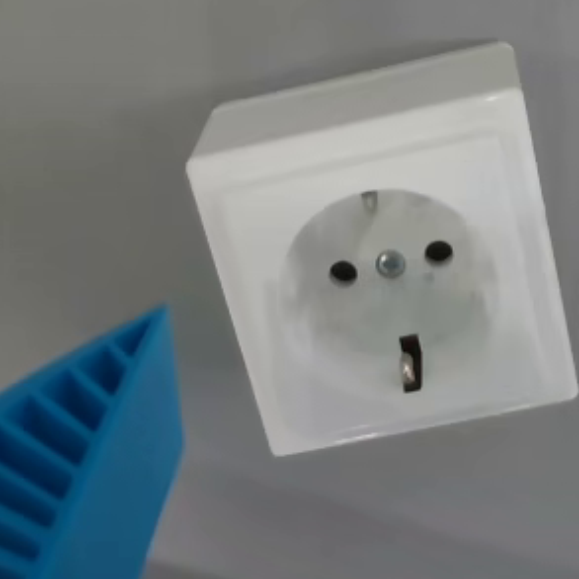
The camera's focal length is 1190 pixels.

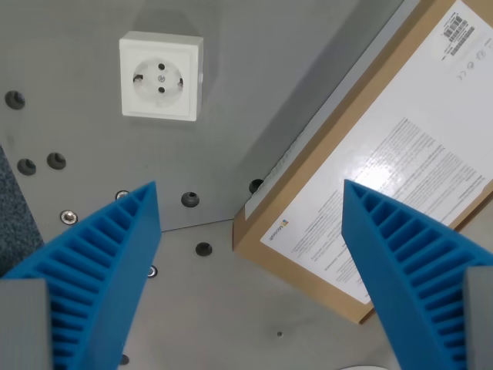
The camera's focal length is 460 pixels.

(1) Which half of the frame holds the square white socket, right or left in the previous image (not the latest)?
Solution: right
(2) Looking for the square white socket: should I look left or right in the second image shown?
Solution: left
